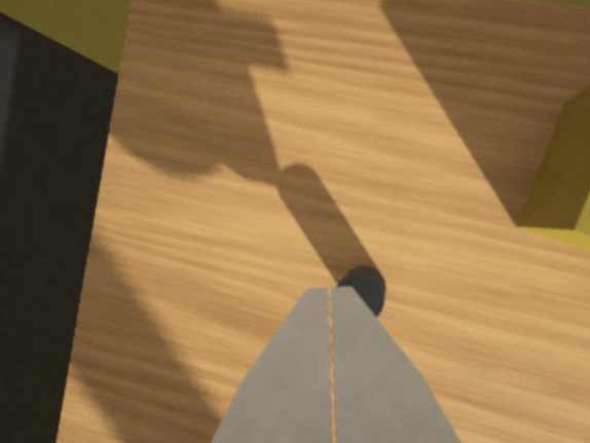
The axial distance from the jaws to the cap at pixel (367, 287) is 0.007 meters.
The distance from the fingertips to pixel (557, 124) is 0.107 meters.
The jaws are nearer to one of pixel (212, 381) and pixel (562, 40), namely pixel (212, 381).
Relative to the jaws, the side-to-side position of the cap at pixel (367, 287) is 0.013 meters to the right.
